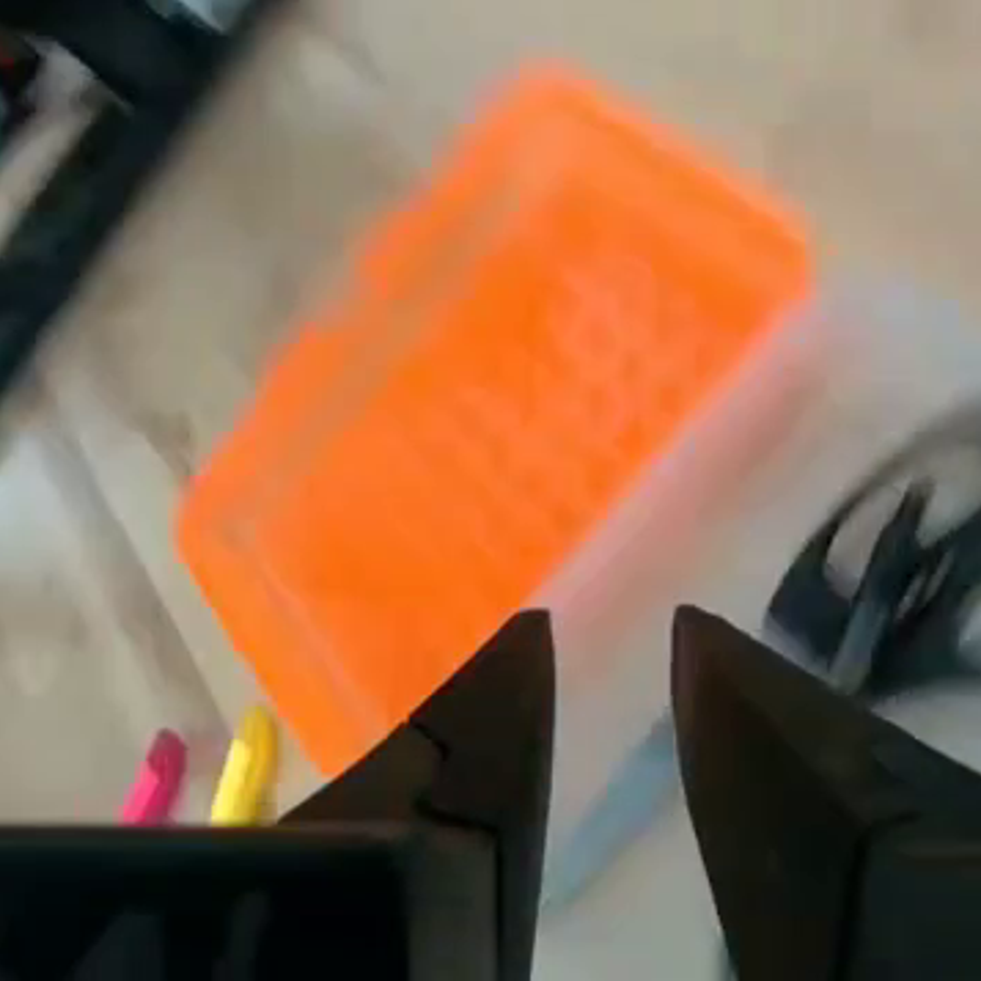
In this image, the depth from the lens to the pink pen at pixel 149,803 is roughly 34.6cm.
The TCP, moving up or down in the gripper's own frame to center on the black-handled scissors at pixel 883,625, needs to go 5.4cm down.
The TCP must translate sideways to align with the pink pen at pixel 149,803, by 15.8cm left.
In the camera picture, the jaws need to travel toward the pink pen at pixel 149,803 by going down.
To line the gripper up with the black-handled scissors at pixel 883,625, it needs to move 7.9cm right.
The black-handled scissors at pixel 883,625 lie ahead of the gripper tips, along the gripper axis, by 10.1cm.
